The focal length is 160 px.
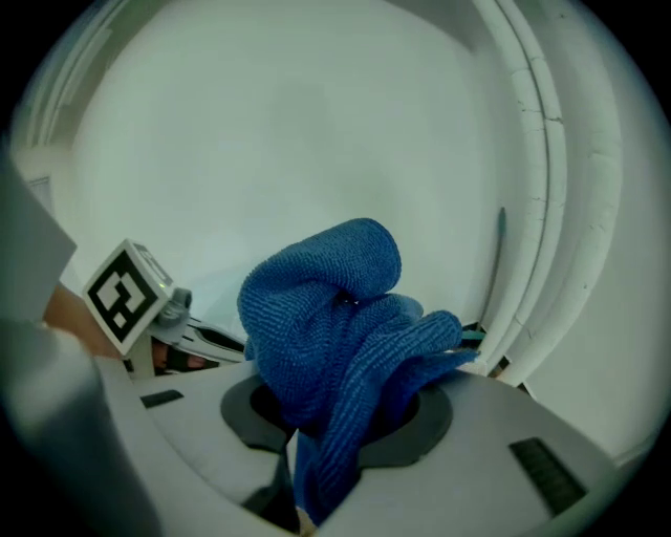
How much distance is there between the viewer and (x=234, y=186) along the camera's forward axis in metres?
0.501

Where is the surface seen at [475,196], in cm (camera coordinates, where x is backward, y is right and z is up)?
(-51.0, 58.6, 30.1)

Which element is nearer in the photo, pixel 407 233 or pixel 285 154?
pixel 285 154

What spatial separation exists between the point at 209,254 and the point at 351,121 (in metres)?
0.798

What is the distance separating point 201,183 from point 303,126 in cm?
45.9

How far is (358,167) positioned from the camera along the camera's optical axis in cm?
48.7

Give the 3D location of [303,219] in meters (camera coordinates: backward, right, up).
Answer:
(-0.571, -0.125, 0.180)

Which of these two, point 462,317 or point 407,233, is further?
point 462,317

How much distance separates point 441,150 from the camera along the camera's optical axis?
1.451ft

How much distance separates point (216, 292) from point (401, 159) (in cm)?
90.4

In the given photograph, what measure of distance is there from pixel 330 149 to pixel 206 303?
2.640ft

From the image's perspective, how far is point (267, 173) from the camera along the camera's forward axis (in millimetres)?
489

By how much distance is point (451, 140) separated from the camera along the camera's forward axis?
418mm

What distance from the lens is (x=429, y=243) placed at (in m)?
0.612

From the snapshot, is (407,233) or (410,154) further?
(407,233)

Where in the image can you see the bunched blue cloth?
(325, 314)

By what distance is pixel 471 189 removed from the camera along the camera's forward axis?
0.498 metres

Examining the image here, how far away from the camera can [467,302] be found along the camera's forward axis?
0.747m
